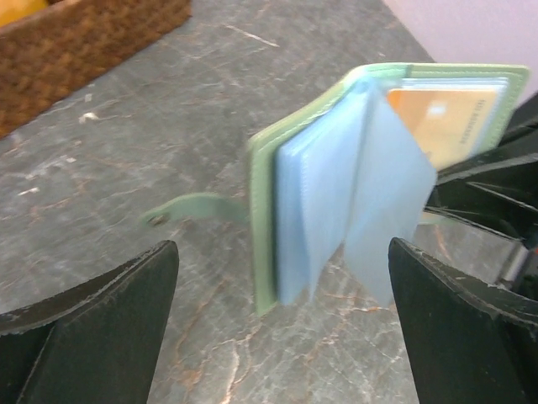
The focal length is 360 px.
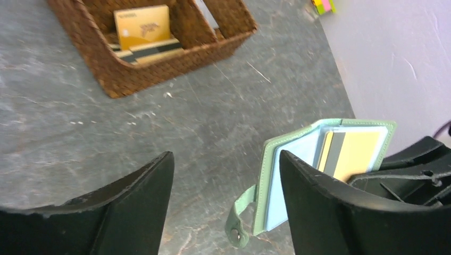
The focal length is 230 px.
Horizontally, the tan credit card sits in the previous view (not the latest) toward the right.
